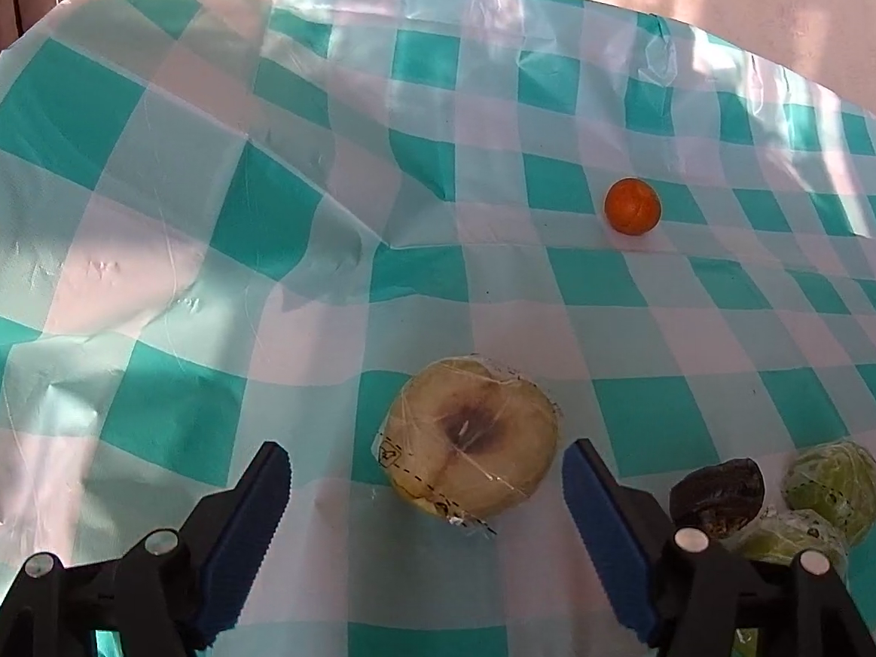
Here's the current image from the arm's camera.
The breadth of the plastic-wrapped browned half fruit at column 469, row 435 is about 6.0cm.
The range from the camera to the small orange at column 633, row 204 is 30.2cm.
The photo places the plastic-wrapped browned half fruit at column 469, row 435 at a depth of 15.7cm.
